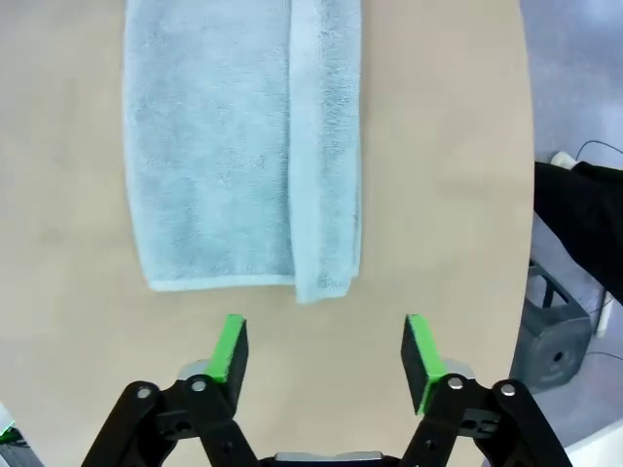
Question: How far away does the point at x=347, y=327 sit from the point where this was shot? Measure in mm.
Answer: Its depth is about 260 millimeters.

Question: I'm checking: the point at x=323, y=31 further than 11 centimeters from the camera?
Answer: yes

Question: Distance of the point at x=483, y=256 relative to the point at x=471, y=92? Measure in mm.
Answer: My estimate is 121 millimeters.

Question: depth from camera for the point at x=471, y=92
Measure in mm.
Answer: The depth is 212 millimeters.

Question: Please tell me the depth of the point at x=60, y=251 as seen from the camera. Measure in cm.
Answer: 23.5 centimeters, roughly.

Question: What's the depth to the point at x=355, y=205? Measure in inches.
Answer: Maybe 9.0 inches.

